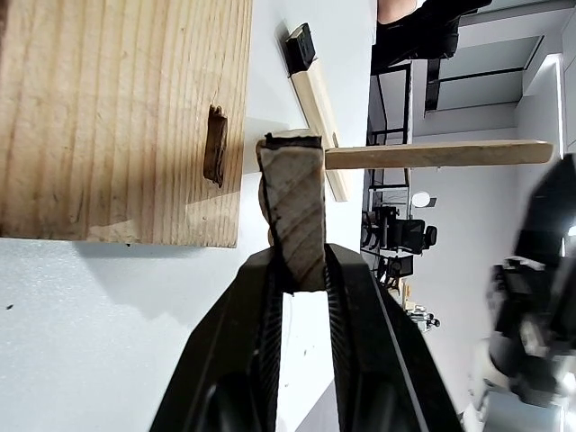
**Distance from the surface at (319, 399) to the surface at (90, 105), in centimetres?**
~41.9 centimetres

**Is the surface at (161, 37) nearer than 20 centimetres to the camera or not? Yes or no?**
yes

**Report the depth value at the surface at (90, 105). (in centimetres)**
It's roughly 8.7 centimetres from the lens.

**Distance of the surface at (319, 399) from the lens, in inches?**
It's roughly 15.3 inches from the lens.

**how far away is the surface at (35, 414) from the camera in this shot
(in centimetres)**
Maybe 9.4 centimetres.

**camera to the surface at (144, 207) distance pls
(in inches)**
It's roughly 4.1 inches from the lens.

